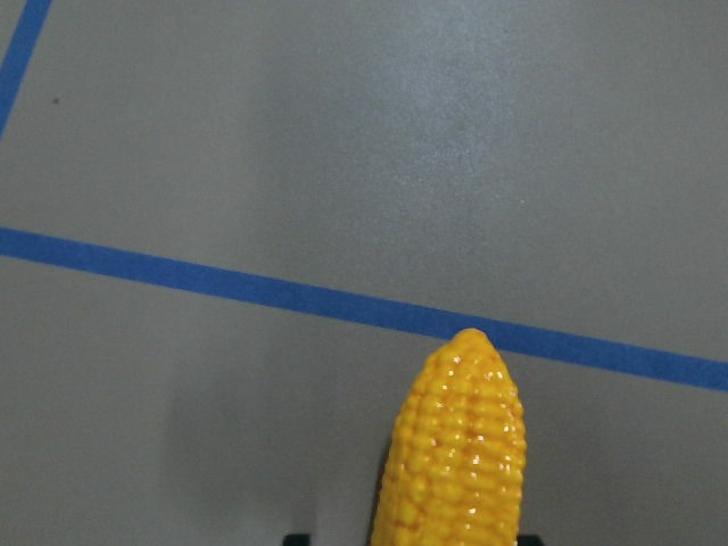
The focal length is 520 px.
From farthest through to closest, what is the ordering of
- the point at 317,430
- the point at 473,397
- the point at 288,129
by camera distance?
the point at 288,129, the point at 317,430, the point at 473,397

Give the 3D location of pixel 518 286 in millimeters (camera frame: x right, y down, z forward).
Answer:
(55, 5, 188)

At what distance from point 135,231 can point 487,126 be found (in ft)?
0.448

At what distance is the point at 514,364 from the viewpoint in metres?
0.182

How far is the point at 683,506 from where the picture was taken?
17.3 cm

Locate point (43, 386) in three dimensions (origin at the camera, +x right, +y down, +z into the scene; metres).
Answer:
(-0.109, 0.039, 0.178)

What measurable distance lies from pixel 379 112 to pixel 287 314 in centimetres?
8.5

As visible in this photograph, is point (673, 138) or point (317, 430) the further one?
point (673, 138)

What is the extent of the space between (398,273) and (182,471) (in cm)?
9.9

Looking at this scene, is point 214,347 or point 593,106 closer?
point 214,347

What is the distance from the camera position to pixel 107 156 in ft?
0.644

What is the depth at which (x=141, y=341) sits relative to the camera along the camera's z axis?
182 mm

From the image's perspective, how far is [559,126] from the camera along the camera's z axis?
0.201 meters

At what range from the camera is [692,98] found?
0.672 feet

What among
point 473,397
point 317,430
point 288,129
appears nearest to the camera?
point 473,397

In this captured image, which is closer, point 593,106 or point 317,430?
point 317,430

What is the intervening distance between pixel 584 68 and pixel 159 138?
0.547 ft

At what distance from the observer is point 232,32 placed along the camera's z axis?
20.8 cm

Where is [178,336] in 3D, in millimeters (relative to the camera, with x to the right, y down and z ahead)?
(-65, 23, 182)

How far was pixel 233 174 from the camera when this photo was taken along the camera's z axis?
19.5 centimetres

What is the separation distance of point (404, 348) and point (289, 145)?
0.087 meters

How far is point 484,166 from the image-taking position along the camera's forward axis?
198mm

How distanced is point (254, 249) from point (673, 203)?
0.157 m
